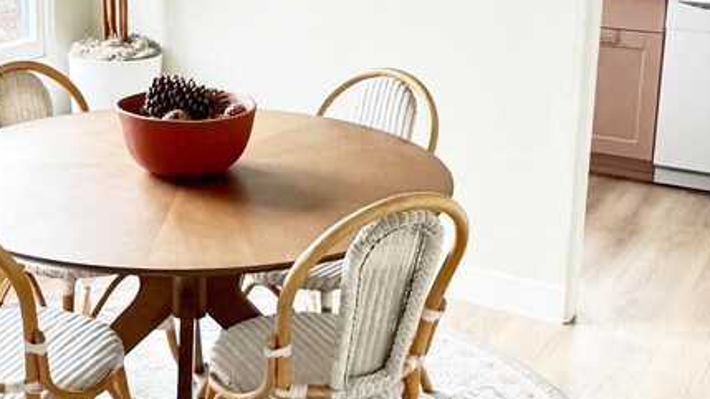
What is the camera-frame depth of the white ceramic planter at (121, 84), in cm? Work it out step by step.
Opposite edges: (69, 72), (161, 72)
Physical span across the line of sight ≈ 36.0 cm
Span in pixels = 161 - 69 = 92 px
Focal length ≈ 1050 px
Depth = focal length · physical span / span in pixels = 1050 · 36.0 / 92 = 410.9 cm
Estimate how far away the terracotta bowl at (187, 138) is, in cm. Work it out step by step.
Opposite edges: (118, 120), (252, 130)
Physical span across the line of sight ≈ 30.6 cm
Span in pixels = √((252 - 118)² + (130 - 120)²) = 134 px
Depth = focal length · physical span / span in pixels = 1050 · 30.6 / 134 = 239.8 cm
